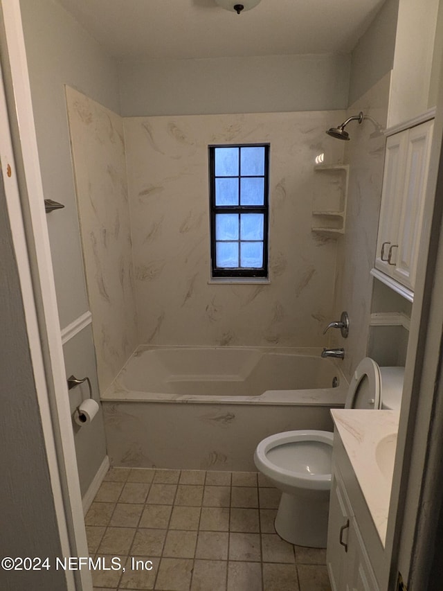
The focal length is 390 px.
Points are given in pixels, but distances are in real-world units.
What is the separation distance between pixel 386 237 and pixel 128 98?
2006 millimetres

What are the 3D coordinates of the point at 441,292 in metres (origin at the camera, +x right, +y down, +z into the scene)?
(0.27, 0.00, 0.48)

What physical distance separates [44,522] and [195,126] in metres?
2.53

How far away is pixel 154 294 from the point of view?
9.87 feet

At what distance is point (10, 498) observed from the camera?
2.43 feet

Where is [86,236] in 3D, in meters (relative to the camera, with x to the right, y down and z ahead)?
(-0.75, -0.33, 2.15)

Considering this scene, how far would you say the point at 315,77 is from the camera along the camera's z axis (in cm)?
256

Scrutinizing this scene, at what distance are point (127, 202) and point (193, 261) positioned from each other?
25.4 inches

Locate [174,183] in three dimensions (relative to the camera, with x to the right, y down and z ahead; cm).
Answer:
(-34, -82, 281)

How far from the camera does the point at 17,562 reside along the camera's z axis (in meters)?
0.77

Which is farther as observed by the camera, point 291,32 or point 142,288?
point 142,288

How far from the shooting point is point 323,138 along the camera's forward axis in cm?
265

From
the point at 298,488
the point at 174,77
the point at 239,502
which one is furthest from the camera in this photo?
the point at 174,77

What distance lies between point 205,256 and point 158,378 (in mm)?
995

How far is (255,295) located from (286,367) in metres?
0.60

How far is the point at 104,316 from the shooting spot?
2398 millimetres

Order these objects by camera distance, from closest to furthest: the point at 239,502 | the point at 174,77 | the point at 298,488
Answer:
the point at 298,488
the point at 239,502
the point at 174,77

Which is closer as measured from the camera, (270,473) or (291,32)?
(270,473)

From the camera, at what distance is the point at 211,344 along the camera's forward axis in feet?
10.2

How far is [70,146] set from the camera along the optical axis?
1969 millimetres

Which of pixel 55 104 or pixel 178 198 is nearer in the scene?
pixel 55 104

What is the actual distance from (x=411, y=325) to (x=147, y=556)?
184cm

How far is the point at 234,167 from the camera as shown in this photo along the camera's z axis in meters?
2.90
